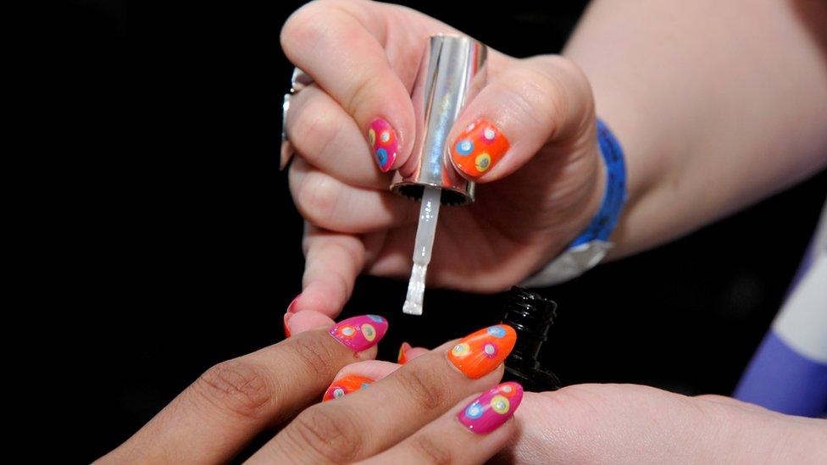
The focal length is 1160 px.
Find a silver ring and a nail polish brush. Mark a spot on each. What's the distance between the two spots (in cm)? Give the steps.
Silver ring: at (294, 89), depth: about 29.5 cm
Nail polish brush: at (429, 154), depth: about 25.1 cm
Gap in the image plane: about 3.9 cm
Depth gap = 29.5 - 25.1 = 4.4 cm
Distance = sqrt(gap in the image plane^2 + depth gap^2) = sqrt(3.9^2 + 4.4^2) = 5.9 cm
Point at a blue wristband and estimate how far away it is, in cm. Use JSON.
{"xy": [611, 193], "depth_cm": 32.5}
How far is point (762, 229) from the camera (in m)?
0.365
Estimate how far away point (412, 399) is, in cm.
21.6
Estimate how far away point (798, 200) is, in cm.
36.9
